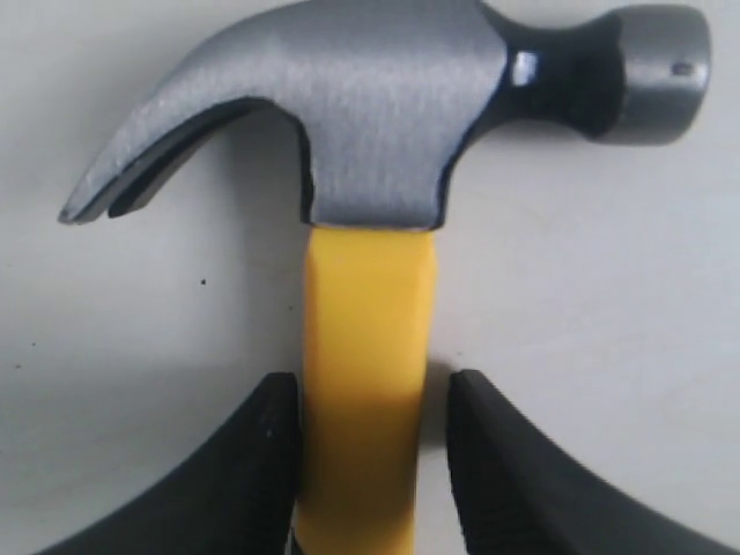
Input: Up-down offset from the TCP line to the hammer, per the wrist camera, in cm? Roughly is fine.
Output: 7 centimeters up
Input: Tell me whether the hand should shift up or down, as the wrist camera sees it, to point at the yellow handle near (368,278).
Output: up
